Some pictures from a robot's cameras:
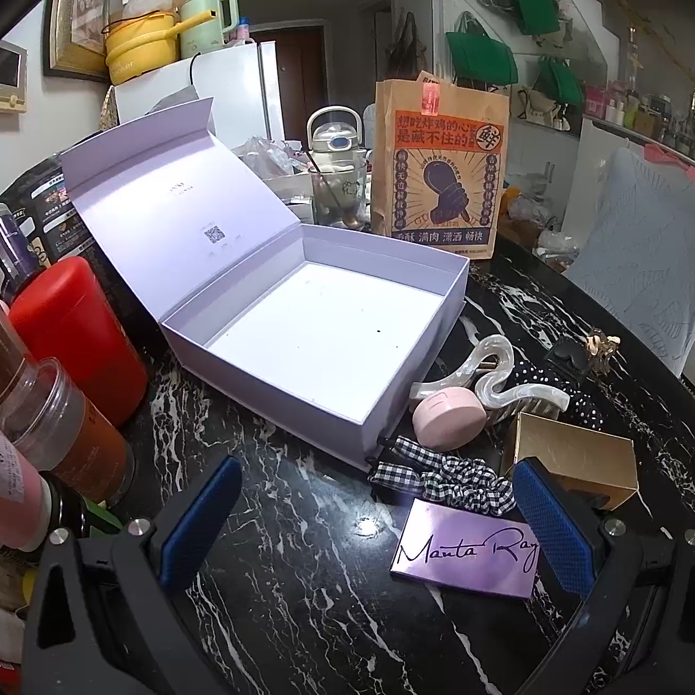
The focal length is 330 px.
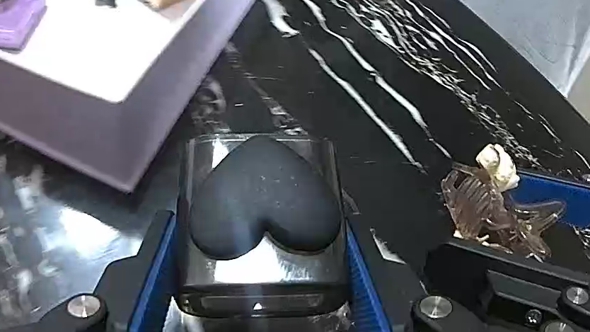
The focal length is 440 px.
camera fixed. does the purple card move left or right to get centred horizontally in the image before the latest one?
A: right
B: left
B
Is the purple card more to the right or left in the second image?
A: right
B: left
B
